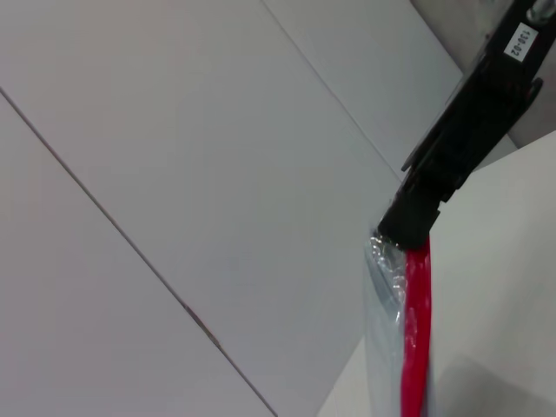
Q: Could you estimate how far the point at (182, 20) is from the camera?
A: 50.8 cm
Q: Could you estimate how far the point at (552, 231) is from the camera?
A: 40.4 cm
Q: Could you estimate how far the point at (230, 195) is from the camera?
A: 47.7 cm
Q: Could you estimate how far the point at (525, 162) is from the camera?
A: 57.0 cm
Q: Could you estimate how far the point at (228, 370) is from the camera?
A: 42.6 cm
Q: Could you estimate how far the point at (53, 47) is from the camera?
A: 42.7 cm
